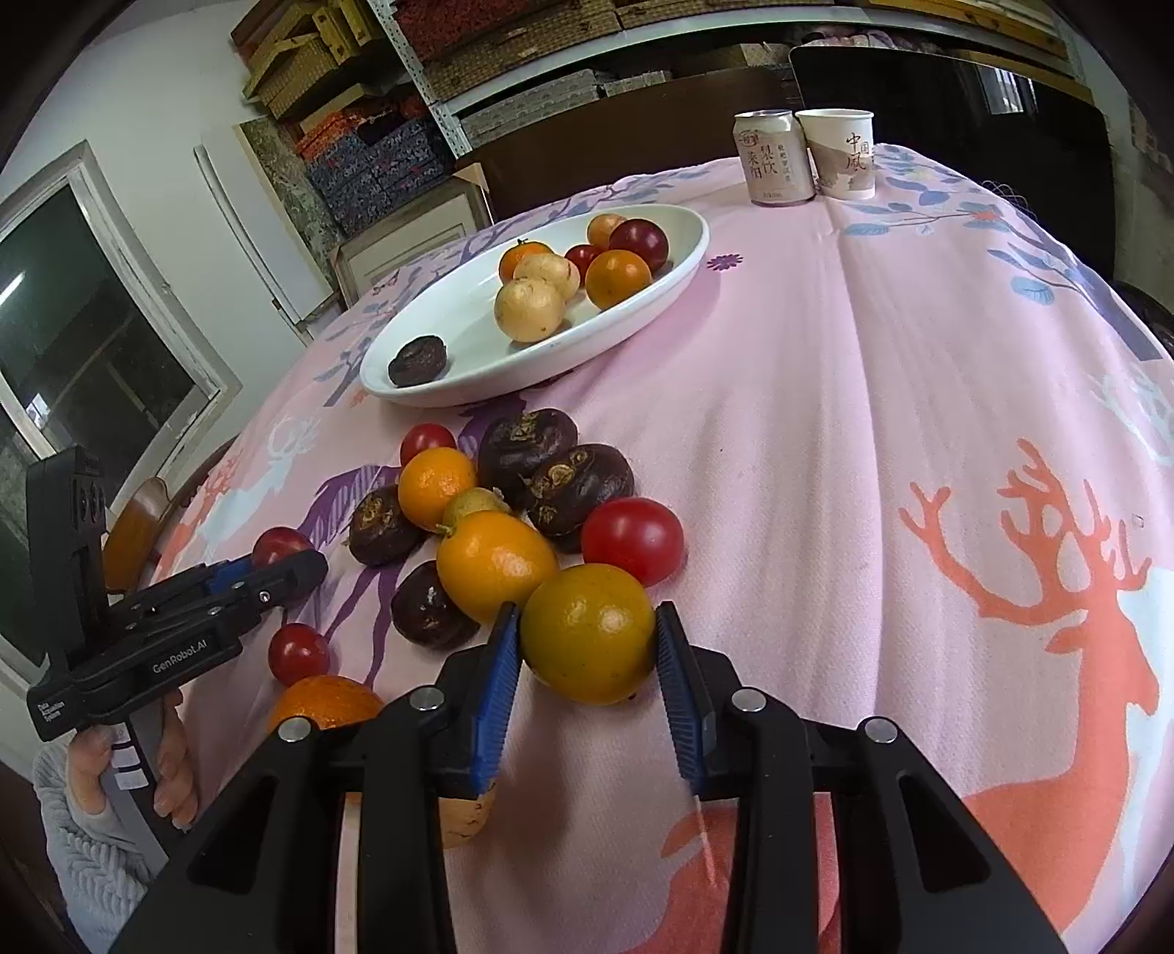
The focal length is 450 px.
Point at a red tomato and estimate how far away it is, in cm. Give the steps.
Position in the image: (633, 534)
Edge pixels: (587, 518), (683, 556)
Apparent size = sqrt((683 - 587)^2 + (556 - 518)^2) = 103 px
True size ≈ 3.1 cm
Depth = focal length * true size / apparent size = 450 * 3.1 / 103 = 13.5 cm
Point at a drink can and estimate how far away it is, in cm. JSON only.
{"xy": [772, 147], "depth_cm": 27.1}
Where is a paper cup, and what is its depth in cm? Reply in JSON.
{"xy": [845, 160], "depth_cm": 25.4}
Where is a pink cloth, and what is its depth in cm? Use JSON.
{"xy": [850, 359], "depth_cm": 16.9}
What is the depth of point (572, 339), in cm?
19.3
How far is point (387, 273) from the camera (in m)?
1.231
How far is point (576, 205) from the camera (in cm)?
48.0
